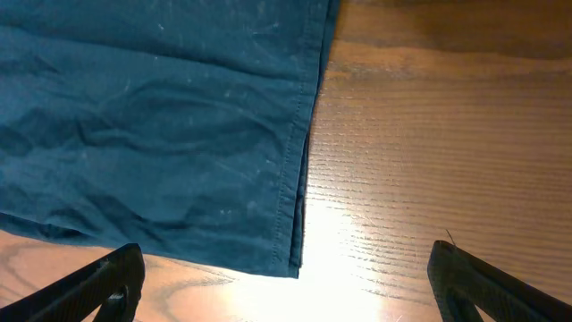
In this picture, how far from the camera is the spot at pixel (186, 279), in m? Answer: 0.273 meters
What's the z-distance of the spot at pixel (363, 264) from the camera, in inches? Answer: 9.0 inches
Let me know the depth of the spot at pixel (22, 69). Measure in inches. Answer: 10.6 inches
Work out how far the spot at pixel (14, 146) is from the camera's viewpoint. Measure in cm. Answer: 29.1 centimeters
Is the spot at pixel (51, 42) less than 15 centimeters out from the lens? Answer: no
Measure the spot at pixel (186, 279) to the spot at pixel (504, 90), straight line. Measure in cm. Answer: 29.5 centimeters
